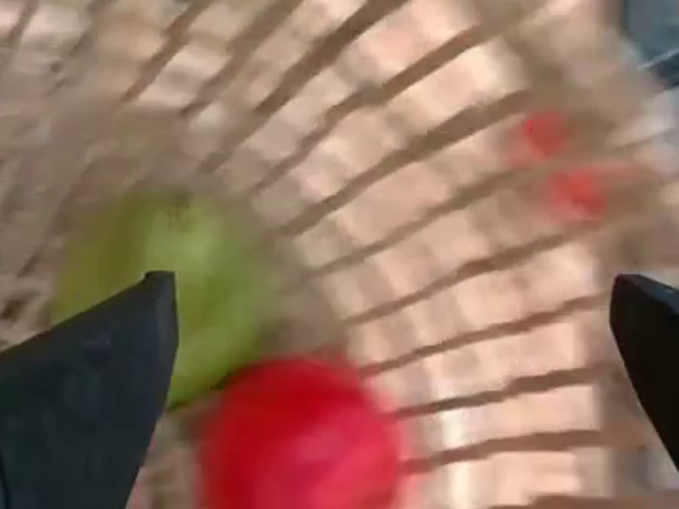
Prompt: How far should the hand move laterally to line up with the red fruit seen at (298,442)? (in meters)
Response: left 0.028 meters

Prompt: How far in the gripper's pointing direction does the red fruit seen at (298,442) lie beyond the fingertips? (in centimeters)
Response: 7.1 centimeters

